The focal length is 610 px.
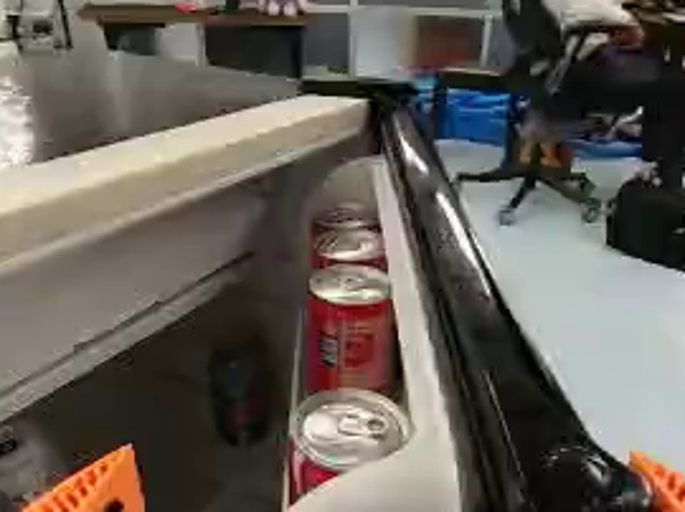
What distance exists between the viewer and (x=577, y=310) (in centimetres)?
186.9

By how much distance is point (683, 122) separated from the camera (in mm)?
2192

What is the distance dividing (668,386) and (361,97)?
1375 mm

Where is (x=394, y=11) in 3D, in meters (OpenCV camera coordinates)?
(0.316, -1.426, 3.774)

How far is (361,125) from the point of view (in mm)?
541

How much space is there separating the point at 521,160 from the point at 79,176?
304.0 cm

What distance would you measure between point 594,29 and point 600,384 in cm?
134.8

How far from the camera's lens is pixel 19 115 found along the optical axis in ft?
1.417

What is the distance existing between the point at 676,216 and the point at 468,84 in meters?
1.508

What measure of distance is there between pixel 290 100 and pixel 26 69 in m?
0.246

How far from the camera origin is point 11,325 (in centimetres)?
36.8

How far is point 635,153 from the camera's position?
11.000 feet

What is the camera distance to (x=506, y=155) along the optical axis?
10.340 ft

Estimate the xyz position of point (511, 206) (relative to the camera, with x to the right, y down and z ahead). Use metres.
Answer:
(0.739, -0.210, 2.653)

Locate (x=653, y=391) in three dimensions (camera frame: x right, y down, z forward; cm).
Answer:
(80.6, 35.1, 149.2)

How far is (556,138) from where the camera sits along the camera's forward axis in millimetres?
2668

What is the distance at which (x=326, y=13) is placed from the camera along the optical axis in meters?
3.673

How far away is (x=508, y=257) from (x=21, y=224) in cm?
208.7
